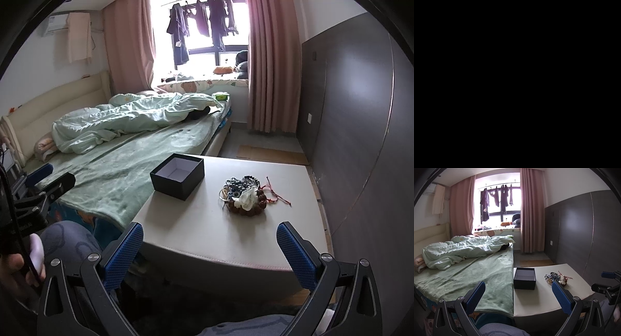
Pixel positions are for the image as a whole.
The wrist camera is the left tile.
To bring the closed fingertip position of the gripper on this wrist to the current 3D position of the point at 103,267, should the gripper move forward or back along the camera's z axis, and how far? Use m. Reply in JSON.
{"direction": "back", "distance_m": 0.073}

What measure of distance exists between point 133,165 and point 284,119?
1.662 meters

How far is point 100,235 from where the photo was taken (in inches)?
14.23

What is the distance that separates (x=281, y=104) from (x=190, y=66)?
1.839 metres

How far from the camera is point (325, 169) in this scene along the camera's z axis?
880 millimetres

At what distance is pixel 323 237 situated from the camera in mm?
256

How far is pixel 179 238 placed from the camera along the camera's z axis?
302 mm

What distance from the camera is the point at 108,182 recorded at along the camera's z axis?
1.580 feet

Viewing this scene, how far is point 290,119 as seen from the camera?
1.568 meters

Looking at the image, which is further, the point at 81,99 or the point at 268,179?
the point at 81,99

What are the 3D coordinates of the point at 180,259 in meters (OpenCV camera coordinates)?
(-0.057, 0.165, 0.288)

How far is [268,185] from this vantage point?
415 millimetres

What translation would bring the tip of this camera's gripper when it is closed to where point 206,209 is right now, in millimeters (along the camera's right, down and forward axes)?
(-8, 36, 238)

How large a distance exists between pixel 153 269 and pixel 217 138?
98.6 centimetres

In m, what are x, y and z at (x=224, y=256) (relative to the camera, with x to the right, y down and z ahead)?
(0.028, 0.143, 0.264)

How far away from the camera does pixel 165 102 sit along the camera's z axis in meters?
1.274

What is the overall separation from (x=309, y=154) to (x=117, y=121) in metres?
1.547

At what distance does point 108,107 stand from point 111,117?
48.0 centimetres

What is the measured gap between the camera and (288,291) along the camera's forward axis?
0.278m

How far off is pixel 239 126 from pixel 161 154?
1.542 m

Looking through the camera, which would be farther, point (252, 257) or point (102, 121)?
point (102, 121)

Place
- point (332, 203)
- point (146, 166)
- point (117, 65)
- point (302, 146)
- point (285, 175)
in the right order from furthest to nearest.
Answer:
point (117, 65), point (302, 146), point (332, 203), point (146, 166), point (285, 175)

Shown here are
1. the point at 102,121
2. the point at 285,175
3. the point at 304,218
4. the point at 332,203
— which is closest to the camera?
the point at 304,218

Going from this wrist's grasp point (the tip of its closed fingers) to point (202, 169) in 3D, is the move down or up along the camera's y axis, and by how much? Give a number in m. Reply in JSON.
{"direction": "up", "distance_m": 0.060}

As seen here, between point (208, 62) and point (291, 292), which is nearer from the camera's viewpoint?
point (291, 292)

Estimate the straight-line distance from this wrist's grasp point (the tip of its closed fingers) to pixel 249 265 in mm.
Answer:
177

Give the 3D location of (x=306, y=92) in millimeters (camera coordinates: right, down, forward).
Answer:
(980, -857, 1216)
